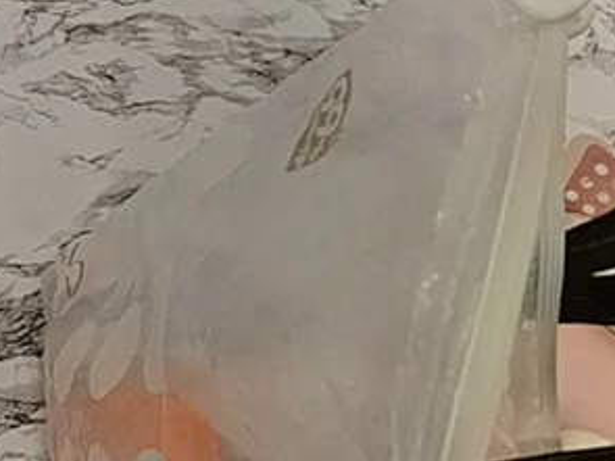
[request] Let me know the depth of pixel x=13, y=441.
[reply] That's 30.4 cm.
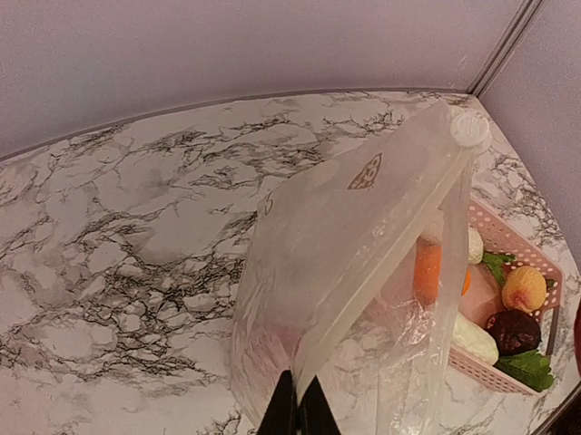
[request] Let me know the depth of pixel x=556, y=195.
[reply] That's 52.2 cm.
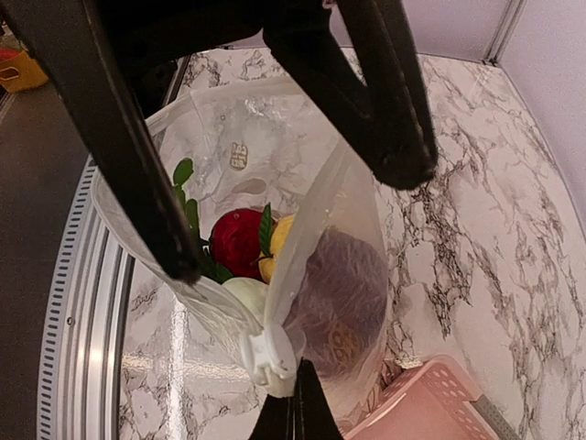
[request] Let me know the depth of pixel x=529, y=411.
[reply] That's 26.4 cm.
